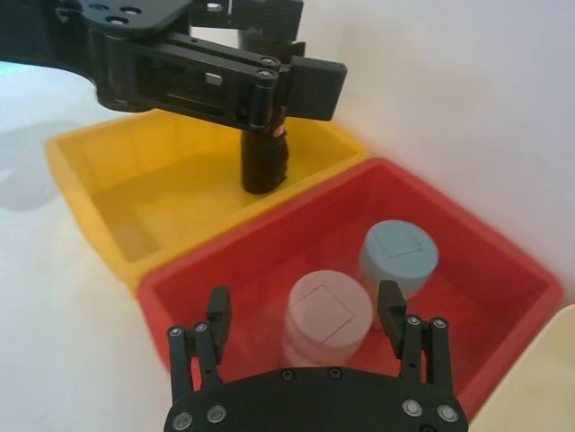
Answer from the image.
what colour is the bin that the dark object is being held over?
yellow
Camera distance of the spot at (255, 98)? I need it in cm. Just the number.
10.5
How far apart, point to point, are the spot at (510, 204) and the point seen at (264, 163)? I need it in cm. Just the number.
21.7
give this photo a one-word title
sorting
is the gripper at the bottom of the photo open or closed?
it's open, with its two fingers spread apart.
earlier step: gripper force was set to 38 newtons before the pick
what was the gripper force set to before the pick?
38 newtons
